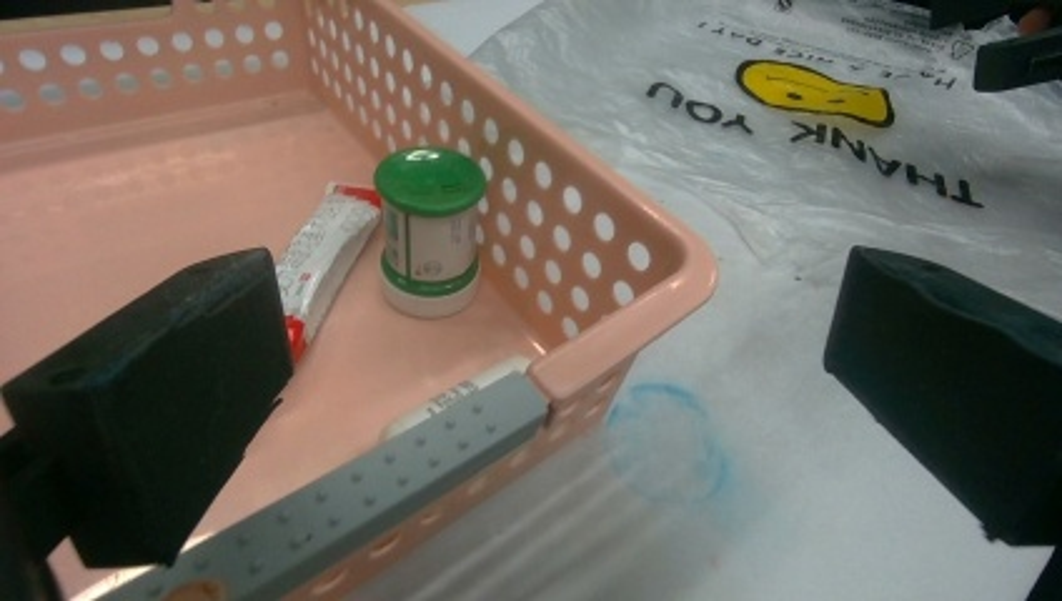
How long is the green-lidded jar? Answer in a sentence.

End to end, the green-lidded jar spans about 6.4 centimeters.

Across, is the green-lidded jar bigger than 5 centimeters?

No

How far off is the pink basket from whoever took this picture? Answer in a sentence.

The camera sees the pink basket at a depth of 28.8 centimeters.

